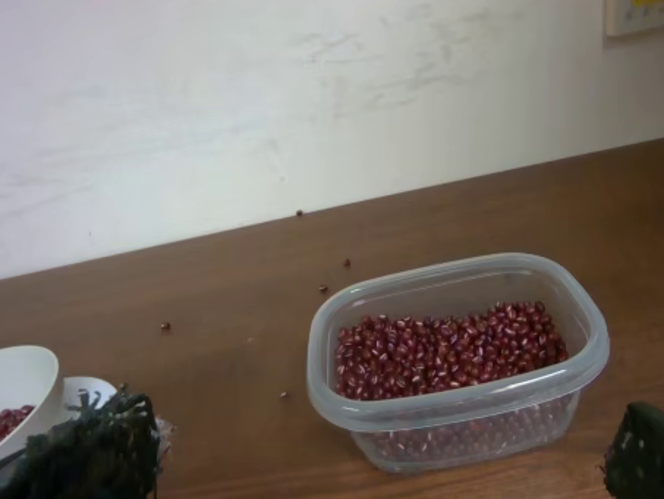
Q: Set the gripper width for the bowl at 478,423: how wide is it (m)? Leave out the unit.
A: 0.154
Q: the depth at the bowl at 478,423 (m)? Leave out the unit.
A: 0.244
